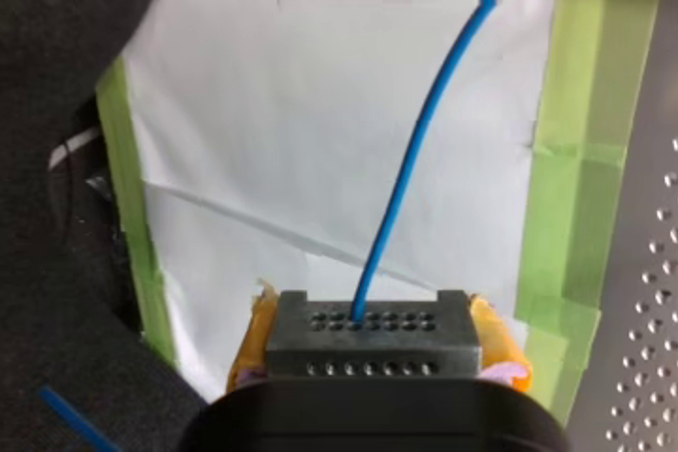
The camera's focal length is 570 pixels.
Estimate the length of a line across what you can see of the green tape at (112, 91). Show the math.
Real size: about 31.1 cm
Edge pixels: (108, 72), (159, 352)
Size in pixels = sqrt((159 - 108)^2 + (352 - 72)^2) = 285 px
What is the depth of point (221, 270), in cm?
53.9
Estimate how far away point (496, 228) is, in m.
0.369
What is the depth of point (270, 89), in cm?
42.8
